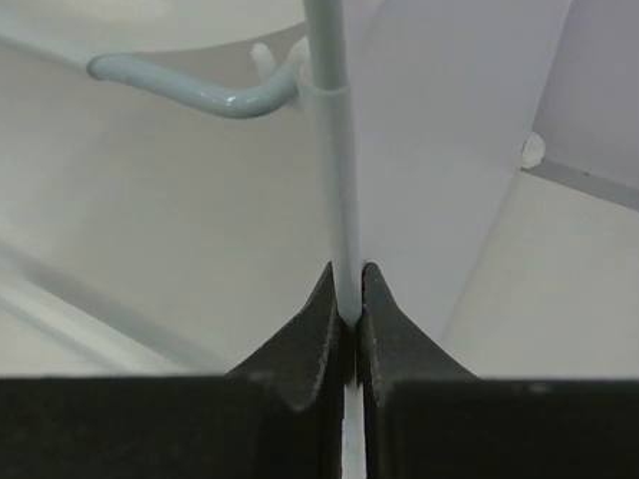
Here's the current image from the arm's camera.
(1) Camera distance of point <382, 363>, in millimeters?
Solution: 84
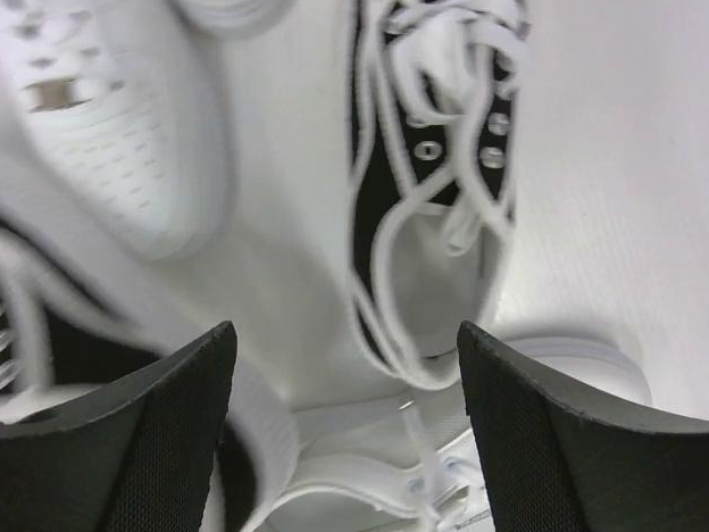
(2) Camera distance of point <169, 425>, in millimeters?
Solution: 92
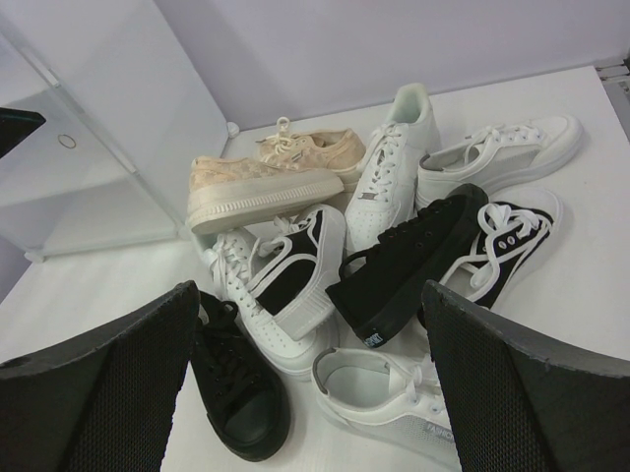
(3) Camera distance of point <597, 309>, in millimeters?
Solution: 392
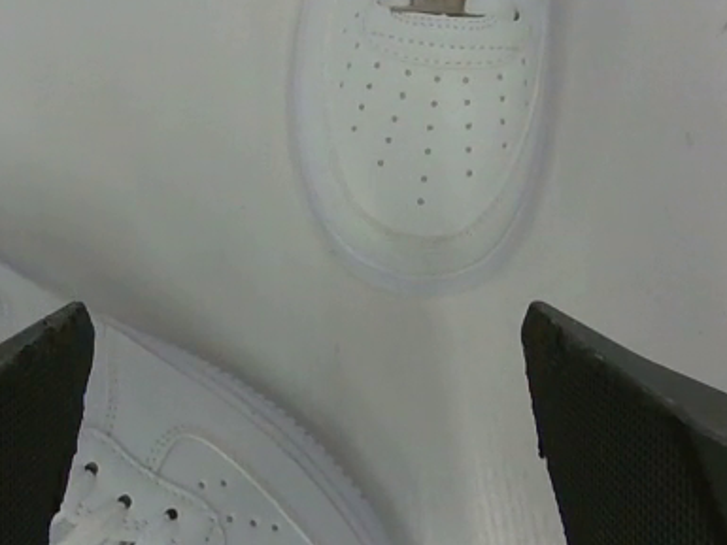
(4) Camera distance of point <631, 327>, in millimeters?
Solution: 280
